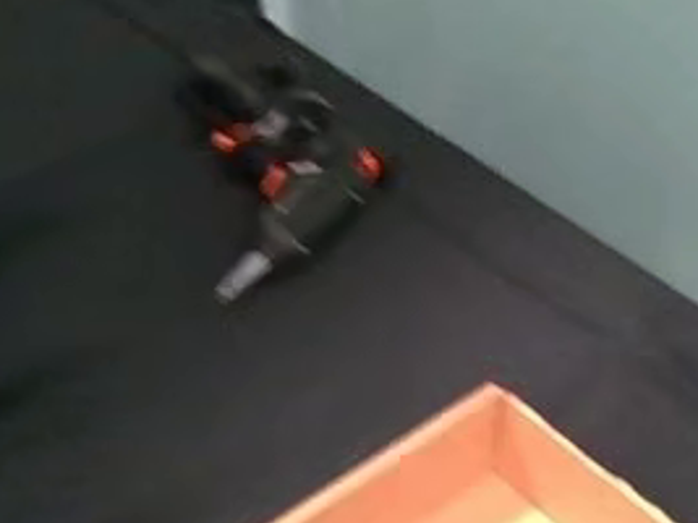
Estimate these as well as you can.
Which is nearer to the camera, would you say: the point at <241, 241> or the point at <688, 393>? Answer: When the point at <241, 241> and the point at <688, 393> are compared by distance to the camera, the closer is the point at <688, 393>.
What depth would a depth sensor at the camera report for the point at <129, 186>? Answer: The camera is separated from the point at <129, 186> by 0.502 m.
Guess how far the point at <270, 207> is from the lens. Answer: The distance between the lens and the point at <270, 207> is 0.462 m.
